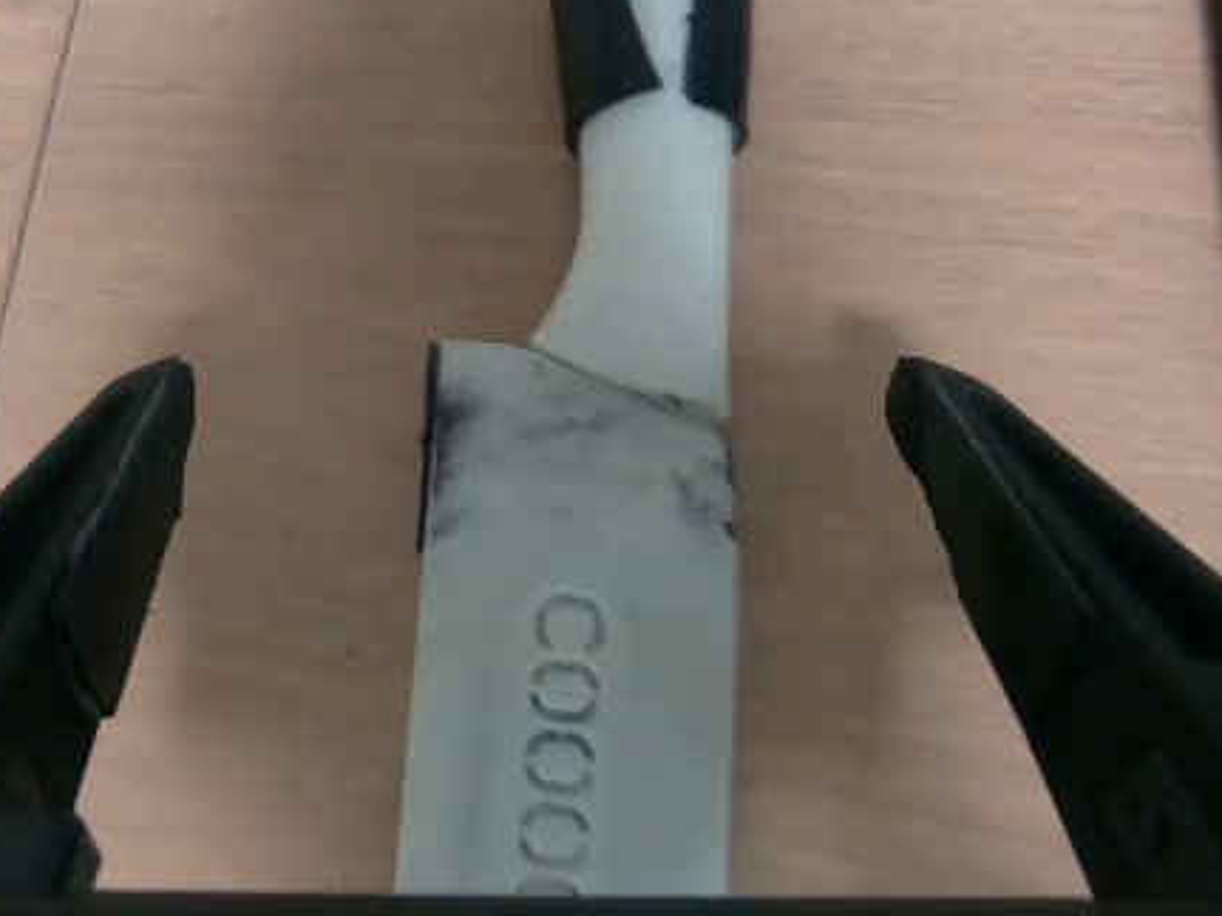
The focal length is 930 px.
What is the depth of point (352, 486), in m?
0.153
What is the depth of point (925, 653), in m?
0.143
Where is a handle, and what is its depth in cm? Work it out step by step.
Position in the image: (636, 321)
Edges: (578, 148), (734, 156)
Size in pixels = sqrt((734 - 578)^2 + (156 - 148)^2) = 156 px
True size ≈ 2.4 cm
Distance from the camera = focal length * true size / size in pixels = 930 * 2.4 / 156 = 14.3 cm
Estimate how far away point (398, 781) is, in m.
0.140
